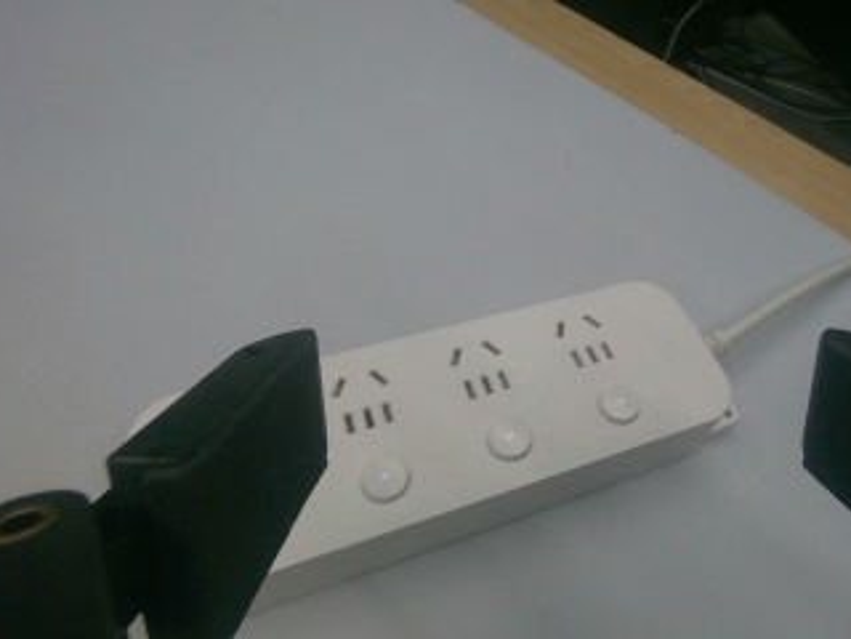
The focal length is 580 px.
the power strip observed depth - 8 inches.
sensor-to-round button near (384, 480) distance - 7 inches.
real distance the power strip near (506, 411) to the round button near (384, 480) - 2 inches.
